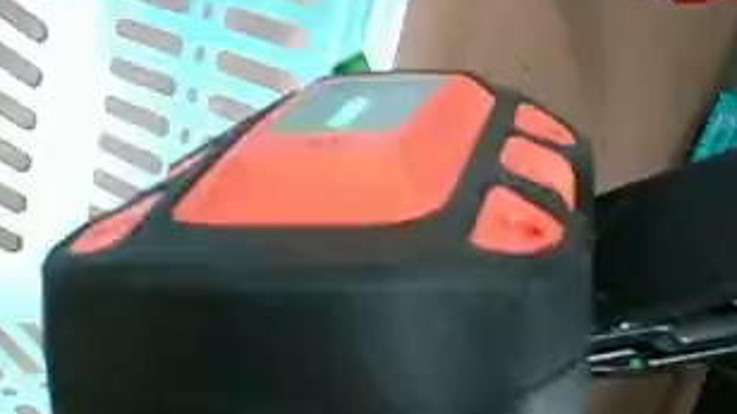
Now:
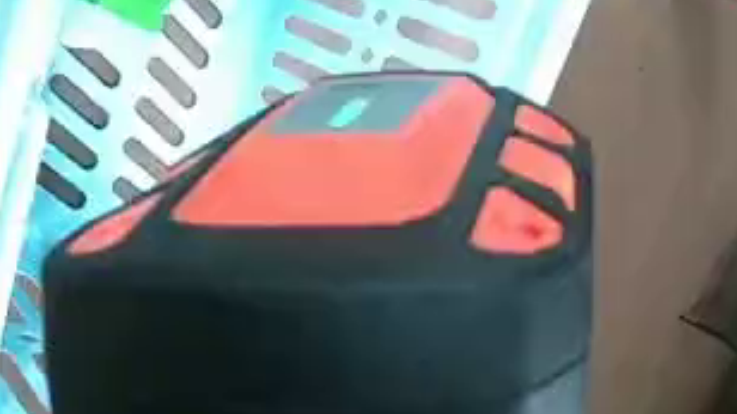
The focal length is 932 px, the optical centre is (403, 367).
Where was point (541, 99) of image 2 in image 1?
hidden
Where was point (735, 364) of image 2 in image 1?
hidden
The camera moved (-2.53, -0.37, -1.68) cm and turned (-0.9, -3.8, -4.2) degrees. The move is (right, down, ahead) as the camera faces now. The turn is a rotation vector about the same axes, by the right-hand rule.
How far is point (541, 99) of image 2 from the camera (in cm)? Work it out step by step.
Same point in image 1: hidden, so can't triangulate
Estimated depth ≈ 41.2 cm
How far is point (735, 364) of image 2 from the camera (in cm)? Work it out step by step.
Same point in image 1: hidden, so can't triangulate
Estimated depth ≈ 119.9 cm
